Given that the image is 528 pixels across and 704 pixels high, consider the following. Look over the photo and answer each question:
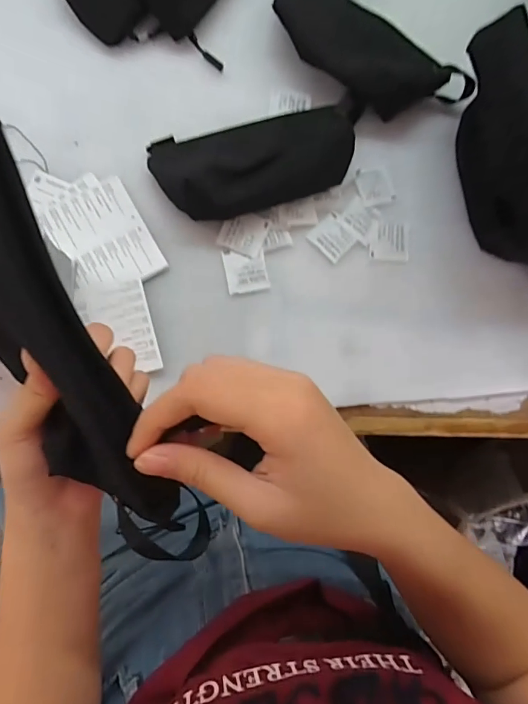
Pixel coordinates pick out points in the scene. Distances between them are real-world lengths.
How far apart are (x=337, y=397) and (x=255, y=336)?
98 mm

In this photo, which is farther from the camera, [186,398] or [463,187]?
[463,187]

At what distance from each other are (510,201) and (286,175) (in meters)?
0.209

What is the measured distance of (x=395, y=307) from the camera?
43.5cm

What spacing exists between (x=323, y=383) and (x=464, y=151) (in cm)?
27.0

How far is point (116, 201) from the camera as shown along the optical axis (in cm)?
40.6

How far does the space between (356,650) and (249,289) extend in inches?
11.50

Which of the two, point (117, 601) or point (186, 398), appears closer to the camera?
point (186, 398)

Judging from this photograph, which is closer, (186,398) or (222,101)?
(186,398)

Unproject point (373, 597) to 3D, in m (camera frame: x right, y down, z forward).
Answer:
(0.087, 0.196, 0.344)

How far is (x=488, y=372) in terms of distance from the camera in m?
0.429

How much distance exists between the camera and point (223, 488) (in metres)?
0.187

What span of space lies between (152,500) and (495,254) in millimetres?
404

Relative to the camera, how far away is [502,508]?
56.5cm

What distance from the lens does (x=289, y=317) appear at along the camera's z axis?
0.413m

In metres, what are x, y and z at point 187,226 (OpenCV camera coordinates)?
(-0.073, -0.120, 0.413)

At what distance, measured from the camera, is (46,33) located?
0.421 meters

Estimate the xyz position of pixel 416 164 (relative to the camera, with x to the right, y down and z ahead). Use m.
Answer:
(0.159, -0.195, 0.448)

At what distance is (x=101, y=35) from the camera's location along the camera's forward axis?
42.6 cm

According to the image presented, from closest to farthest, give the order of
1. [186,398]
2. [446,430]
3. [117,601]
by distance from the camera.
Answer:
[186,398] < [117,601] < [446,430]

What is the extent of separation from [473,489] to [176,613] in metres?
0.458

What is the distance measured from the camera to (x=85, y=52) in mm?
426

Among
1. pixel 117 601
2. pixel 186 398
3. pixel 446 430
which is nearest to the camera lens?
pixel 186 398
